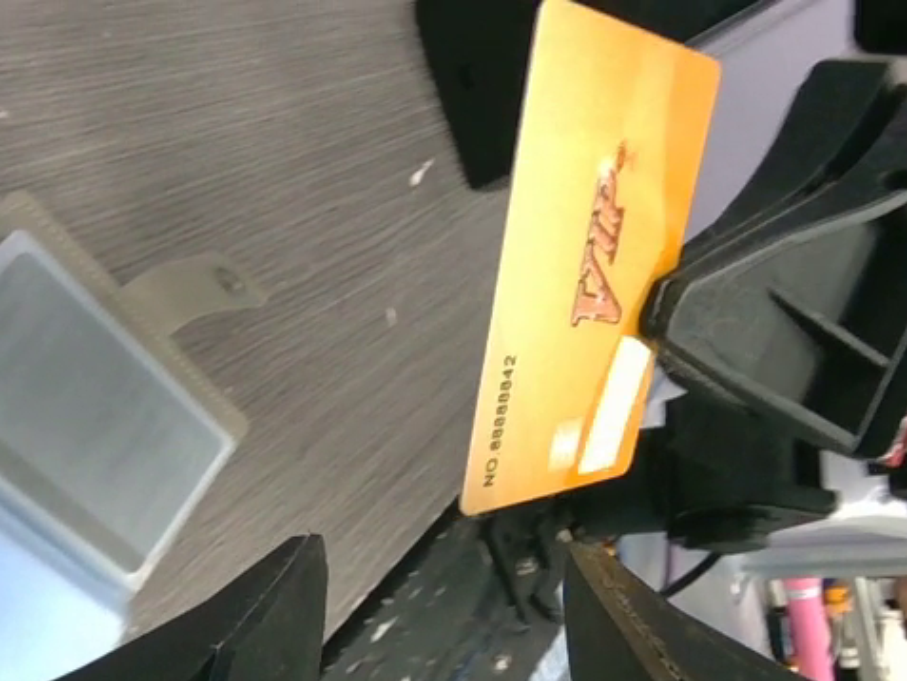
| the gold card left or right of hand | Right |
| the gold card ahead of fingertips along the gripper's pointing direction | 5.3 cm |
